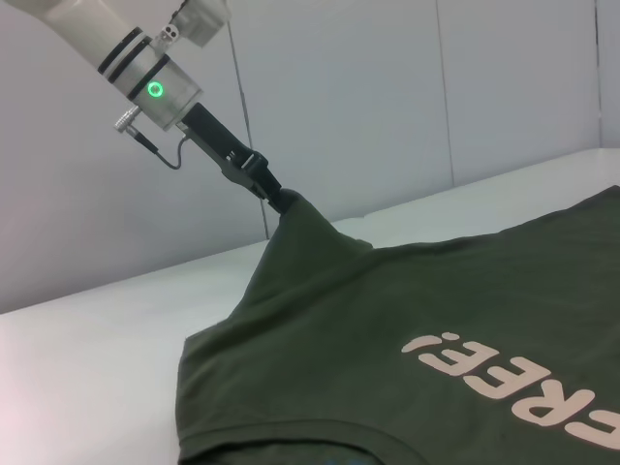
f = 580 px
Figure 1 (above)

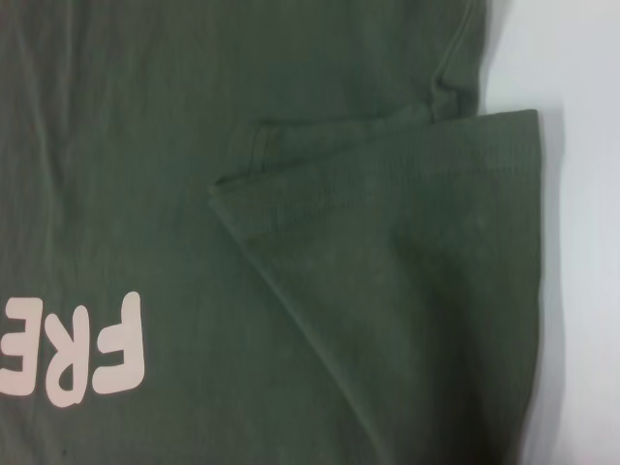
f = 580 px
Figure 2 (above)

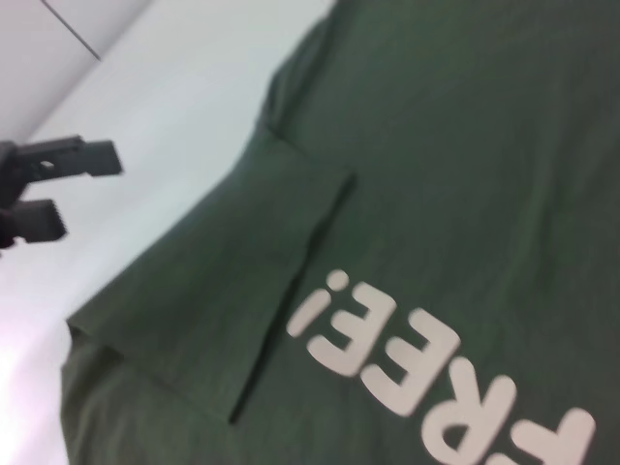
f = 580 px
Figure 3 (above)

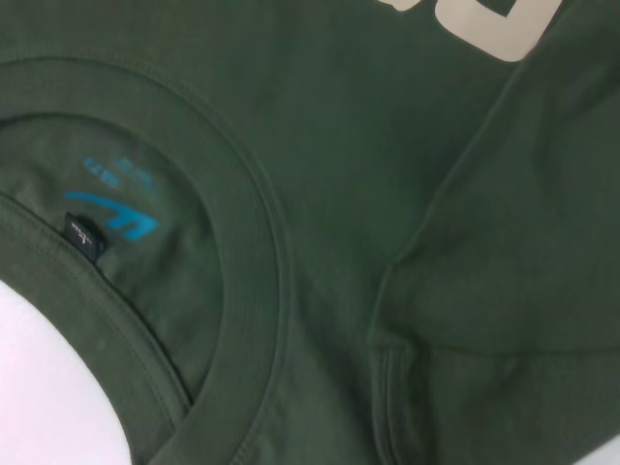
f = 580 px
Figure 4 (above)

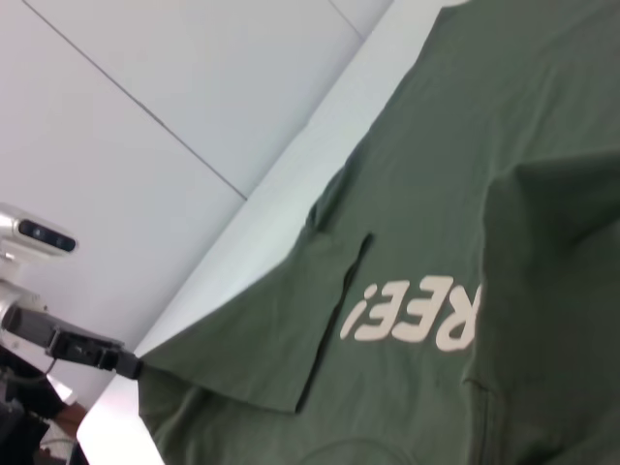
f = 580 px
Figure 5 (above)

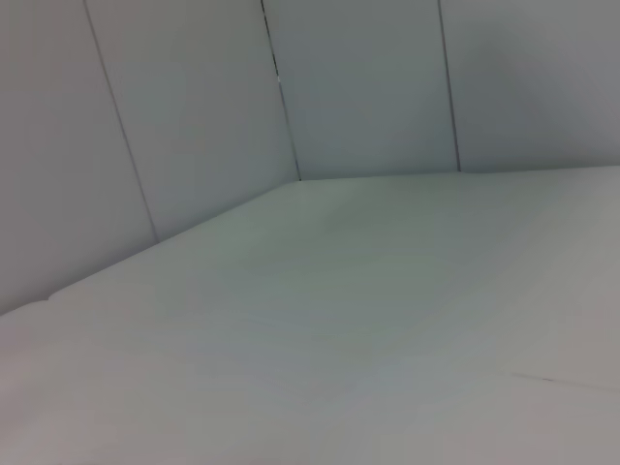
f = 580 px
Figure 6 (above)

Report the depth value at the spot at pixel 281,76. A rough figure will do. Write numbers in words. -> One hundred twenty-three centimetres
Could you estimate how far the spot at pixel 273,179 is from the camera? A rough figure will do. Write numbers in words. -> One hundred twenty-five centimetres
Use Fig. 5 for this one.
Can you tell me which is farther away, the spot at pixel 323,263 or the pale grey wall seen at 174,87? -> The pale grey wall seen at 174,87
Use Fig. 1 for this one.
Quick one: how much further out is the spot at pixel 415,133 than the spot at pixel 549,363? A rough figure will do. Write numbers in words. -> Sixty-four centimetres
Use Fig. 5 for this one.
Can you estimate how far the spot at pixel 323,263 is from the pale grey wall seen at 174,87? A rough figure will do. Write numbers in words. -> Fifty-two centimetres
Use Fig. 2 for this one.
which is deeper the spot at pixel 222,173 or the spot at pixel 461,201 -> The spot at pixel 222,173
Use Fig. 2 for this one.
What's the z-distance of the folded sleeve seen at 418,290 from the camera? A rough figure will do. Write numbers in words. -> Twenty-one centimetres
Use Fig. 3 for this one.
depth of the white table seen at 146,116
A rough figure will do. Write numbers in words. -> Fifty-nine centimetres
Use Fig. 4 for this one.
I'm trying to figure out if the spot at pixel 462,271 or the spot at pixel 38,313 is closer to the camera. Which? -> The spot at pixel 462,271
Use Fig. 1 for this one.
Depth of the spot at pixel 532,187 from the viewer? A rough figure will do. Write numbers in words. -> Ninety-eight centimetres
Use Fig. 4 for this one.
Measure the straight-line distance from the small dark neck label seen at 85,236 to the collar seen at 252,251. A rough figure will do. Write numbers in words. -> Six centimetres
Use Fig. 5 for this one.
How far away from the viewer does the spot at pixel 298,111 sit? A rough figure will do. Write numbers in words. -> One hundred five centimetres
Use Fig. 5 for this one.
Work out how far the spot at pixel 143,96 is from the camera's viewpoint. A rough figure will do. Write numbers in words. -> Ninety-three centimetres
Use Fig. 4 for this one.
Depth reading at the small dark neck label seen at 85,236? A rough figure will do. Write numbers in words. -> Twenty-one centimetres
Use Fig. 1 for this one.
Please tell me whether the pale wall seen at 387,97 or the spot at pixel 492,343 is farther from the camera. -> The pale wall seen at 387,97
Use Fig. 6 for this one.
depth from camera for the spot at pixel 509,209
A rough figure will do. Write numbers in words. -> Seventy-eight centimetres
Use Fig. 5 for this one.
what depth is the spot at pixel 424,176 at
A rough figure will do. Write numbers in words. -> Fifty-four centimetres
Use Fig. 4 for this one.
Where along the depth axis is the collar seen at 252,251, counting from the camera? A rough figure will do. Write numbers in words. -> Twenty-one centimetres
